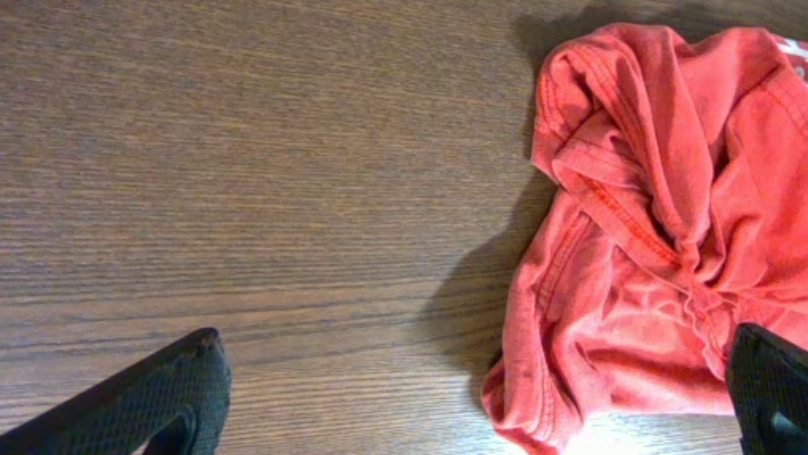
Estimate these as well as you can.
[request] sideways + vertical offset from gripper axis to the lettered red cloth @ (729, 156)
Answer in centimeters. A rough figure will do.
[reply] right: 12 centimeters, down: 3 centimeters
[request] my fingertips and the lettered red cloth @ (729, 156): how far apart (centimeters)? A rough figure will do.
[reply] ~21 centimeters
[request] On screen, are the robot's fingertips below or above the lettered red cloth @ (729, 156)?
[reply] below
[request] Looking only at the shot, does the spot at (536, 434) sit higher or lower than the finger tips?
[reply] lower
